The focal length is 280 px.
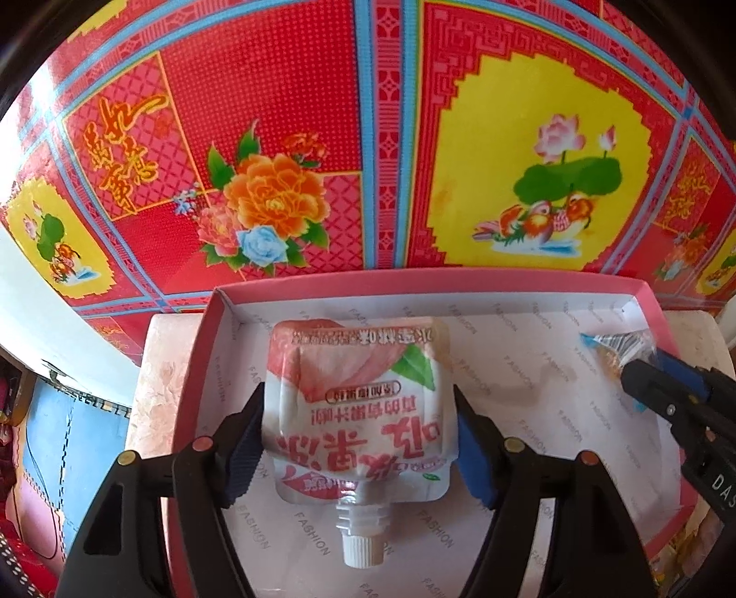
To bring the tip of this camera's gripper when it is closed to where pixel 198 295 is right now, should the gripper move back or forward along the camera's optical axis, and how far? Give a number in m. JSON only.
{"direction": "forward", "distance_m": 0.019}

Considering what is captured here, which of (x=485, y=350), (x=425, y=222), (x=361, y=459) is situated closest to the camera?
(x=361, y=459)

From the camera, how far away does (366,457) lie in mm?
87

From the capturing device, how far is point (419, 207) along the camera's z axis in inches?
4.07

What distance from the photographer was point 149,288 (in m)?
0.143

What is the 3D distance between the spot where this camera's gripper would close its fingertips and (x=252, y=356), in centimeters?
5.5

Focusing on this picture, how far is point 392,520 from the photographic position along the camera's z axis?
9.3 cm

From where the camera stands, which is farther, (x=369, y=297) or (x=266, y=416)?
(x=369, y=297)

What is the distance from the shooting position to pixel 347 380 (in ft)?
0.301

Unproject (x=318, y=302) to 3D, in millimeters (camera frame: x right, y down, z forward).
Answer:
(-19, -5, 138)

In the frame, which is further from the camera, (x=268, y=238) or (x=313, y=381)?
(x=268, y=238)

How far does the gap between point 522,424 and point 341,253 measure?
0.394 ft

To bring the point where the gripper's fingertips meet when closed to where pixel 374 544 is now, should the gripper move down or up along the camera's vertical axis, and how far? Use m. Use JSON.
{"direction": "down", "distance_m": 0.051}

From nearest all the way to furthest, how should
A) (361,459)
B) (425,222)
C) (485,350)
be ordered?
(361,459) → (425,222) → (485,350)

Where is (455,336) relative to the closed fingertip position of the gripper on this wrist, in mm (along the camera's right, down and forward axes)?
(52, -22, 9)

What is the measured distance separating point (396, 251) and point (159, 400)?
0.494ft

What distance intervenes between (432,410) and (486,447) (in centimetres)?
2.3

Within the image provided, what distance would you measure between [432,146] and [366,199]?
0.108 ft

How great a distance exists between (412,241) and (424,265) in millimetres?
17

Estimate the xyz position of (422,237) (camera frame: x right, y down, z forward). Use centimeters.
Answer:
(2.9, -3.2, 11.6)

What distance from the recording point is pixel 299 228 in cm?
11.3

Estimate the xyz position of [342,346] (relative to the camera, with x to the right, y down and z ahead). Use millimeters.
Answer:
(-5, 11, 93)

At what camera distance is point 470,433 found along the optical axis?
79mm

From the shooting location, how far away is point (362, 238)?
0.386 ft

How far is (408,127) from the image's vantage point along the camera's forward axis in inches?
3.00

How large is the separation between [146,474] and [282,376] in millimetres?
58

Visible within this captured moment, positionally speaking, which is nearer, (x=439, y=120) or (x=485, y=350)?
(x=439, y=120)
